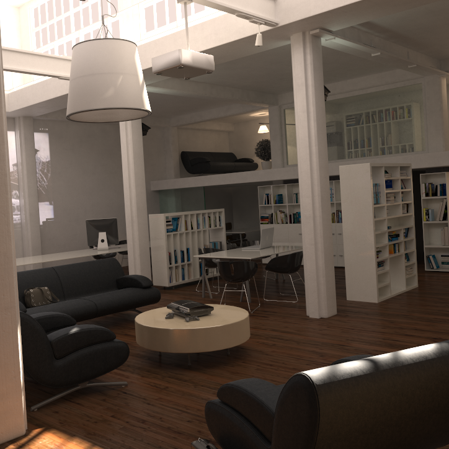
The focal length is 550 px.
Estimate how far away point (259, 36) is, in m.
8.791
